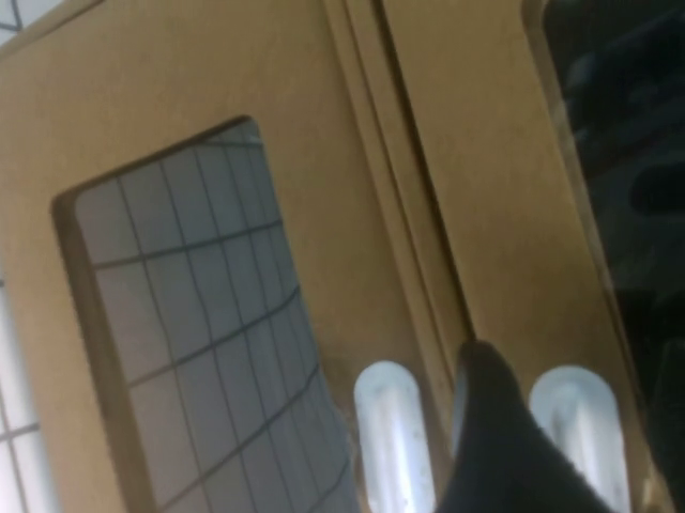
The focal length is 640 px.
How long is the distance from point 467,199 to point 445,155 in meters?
0.010

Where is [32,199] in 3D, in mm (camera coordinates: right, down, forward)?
(-89, -19, 192)

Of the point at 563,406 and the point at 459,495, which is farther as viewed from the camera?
the point at 563,406

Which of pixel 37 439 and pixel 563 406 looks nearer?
pixel 563 406

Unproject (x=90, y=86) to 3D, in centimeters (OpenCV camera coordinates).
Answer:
(-6.7, -4.9, 17.9)

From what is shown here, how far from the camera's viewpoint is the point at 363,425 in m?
0.146

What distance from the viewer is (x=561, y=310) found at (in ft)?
0.422

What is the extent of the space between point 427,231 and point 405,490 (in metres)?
0.057

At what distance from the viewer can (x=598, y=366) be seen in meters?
0.126

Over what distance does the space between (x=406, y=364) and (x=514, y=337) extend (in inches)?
0.98

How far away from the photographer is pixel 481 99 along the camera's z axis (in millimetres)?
129

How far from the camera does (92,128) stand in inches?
7.09

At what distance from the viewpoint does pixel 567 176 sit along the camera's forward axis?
126mm

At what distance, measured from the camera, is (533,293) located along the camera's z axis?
131 mm

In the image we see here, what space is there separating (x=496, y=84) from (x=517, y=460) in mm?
79

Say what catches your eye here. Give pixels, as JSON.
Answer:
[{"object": "window", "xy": [183, 321]}]

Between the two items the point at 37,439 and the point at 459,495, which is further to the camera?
the point at 37,439

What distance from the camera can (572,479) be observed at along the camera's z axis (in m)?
0.070
